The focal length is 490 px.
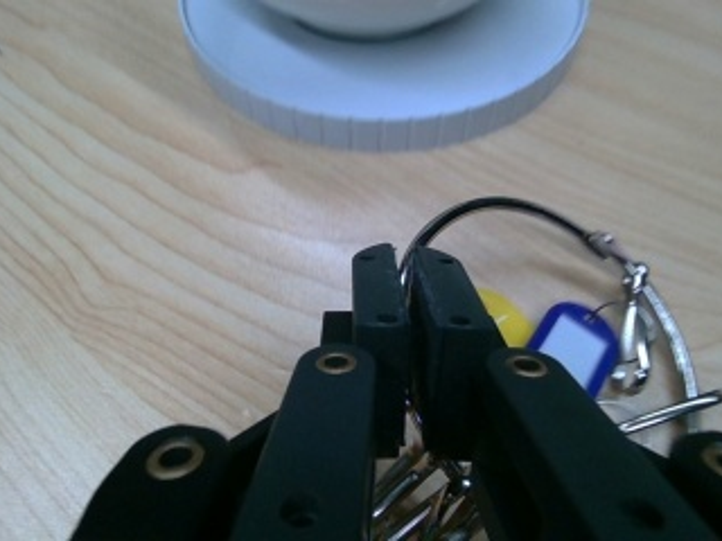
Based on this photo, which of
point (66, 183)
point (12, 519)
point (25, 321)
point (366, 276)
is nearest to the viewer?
point (366, 276)

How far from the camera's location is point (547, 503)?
0.053 meters

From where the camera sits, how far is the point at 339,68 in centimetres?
17.8

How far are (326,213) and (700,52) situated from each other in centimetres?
17.2

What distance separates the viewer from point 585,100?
18.8 centimetres

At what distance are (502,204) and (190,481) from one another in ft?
0.441

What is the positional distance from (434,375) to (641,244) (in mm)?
112

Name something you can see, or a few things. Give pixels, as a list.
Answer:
- white label window [574,343]
- yellow tag [504,314]

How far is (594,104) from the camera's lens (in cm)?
18.7

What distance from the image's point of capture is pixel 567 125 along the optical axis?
0.182 meters

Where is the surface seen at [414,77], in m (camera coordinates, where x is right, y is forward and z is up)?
(0.019, 0.175, 0.069)

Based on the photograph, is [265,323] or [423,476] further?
[265,323]

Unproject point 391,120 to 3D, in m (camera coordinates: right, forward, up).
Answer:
(0.010, 0.166, 0.051)

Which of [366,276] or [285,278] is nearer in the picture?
[366,276]

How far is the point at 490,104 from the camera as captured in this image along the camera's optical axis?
0.557 feet

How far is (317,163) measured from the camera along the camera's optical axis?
175 millimetres

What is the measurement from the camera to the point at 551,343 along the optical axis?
0.431 feet
